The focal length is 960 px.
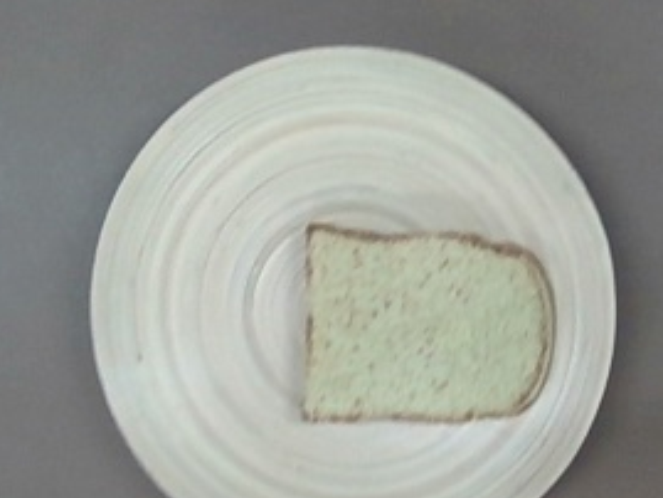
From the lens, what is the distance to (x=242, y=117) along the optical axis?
56.5cm

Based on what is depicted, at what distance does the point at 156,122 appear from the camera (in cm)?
60.4

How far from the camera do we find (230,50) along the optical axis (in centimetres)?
59.8

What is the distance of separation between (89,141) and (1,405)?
0.174 metres

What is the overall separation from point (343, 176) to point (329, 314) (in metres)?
0.081

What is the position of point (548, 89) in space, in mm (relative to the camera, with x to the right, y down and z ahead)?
(130, -93, 579)

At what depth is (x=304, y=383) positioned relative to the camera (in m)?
0.588

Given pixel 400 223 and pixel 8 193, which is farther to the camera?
pixel 8 193

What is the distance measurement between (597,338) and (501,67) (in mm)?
171

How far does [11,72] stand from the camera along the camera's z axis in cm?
60.8

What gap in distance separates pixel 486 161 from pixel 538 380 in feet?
0.422

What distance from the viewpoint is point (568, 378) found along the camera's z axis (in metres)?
0.542

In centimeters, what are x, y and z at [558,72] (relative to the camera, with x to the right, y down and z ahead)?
(13.5, -10.3, 57.8)

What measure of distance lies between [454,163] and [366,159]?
0.170 ft

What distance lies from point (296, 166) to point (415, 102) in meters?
0.079

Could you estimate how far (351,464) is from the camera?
578mm

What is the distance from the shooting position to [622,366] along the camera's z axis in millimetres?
577

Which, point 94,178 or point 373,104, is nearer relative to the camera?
point 373,104

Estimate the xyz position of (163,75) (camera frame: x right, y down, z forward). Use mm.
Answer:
(-98, -101, 602)

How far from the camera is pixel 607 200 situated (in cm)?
57.6
